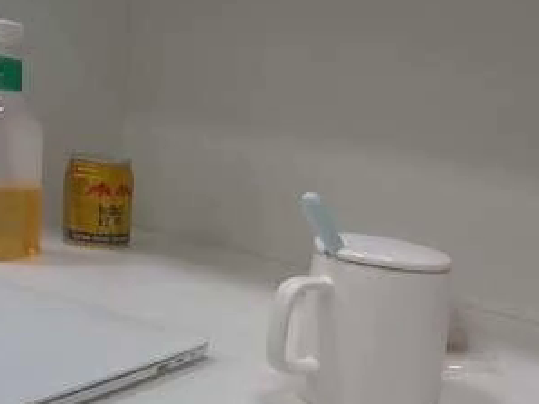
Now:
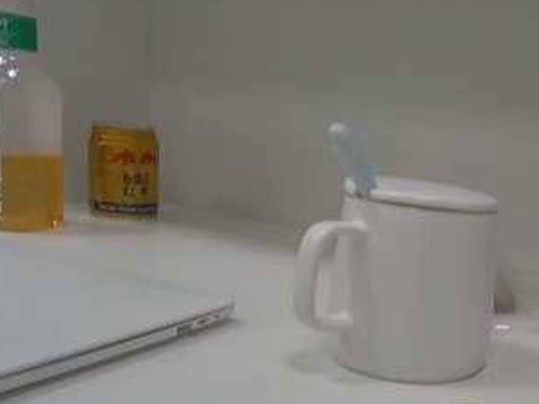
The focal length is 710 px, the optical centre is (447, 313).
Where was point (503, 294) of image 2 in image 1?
[457, 334]
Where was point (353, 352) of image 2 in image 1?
[318, 393]
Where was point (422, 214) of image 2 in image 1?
[383, 273]
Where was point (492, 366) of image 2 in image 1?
out of view
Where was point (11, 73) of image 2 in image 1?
out of view
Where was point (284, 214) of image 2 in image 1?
[252, 246]
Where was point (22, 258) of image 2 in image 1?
[6, 293]
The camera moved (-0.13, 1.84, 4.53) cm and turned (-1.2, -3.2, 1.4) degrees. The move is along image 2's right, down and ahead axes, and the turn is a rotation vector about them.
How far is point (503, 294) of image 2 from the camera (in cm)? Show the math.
Same point in image 1: (457, 334)
Lens distortion: small
Corrected for the turn = (457, 334) rotated by (1.2, 3.2, -1.4) degrees = (497, 318)
Shift in y = 318 − 294 = 24 px
Pixels from centre = 318 − 313 = 5 px
Depth = (focal length × move down − pixels from centre × move ahead) ÷ shift = (710 × 1.84 − 5 × 4.53) ÷ 24 = (1306.4 − 22.65) ÷ 24 = 1283.75 ÷ 24 = 53.5 cm
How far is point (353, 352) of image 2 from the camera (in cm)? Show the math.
Same point in image 1: (318, 393)
Lens distortion: small
Corrected for the turn = (318, 393) rotated by (1.2, 3.2, -1.4) degrees = (361, 380)
Shift in y = 380 − 352 = 28 px
Pixels from centre = 380 − 313 = 67 px
Depth = (focal length × move down − pixels from centre × move ahead) ÷ shift = (710 × 1.84 − 67 × 4.53) ÷ 28 = (1306.4 − 303.51) ÷ 28 = 1002.89 ÷ 28 = 35.8 cm
